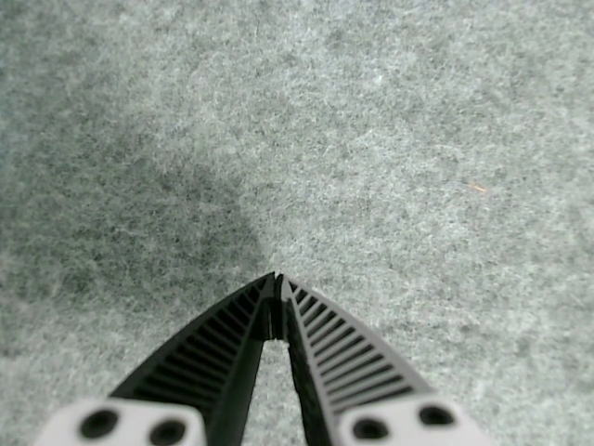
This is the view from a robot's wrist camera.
The actual distance between the surface at (x=392, y=162) and the surface at (x=178, y=156) is close to 70 millimetres.
The surface at (x=331, y=413) and the surface at (x=69, y=309) are 99 millimetres apart.
Of the surface at (x=331, y=413) and the surface at (x=69, y=309), the camera is farther from the surface at (x=69, y=309).
